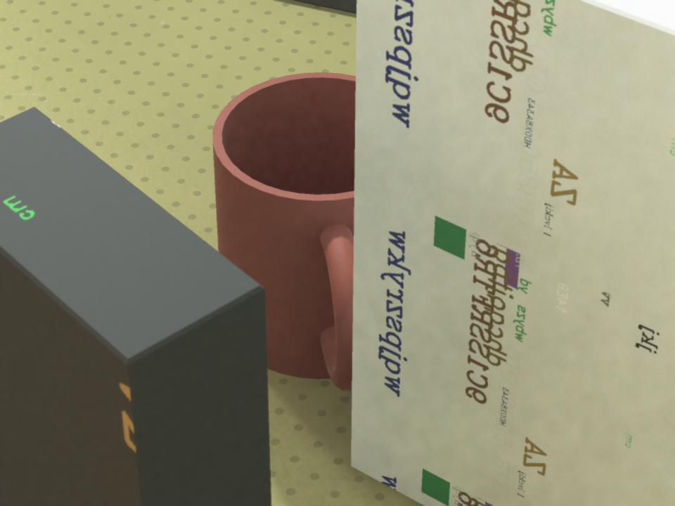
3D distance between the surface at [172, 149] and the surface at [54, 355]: 31.7cm
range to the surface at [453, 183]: 47.5cm
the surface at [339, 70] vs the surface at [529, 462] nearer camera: the surface at [529, 462]
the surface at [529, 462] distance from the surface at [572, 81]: 13.2cm
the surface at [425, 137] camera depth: 47.2cm
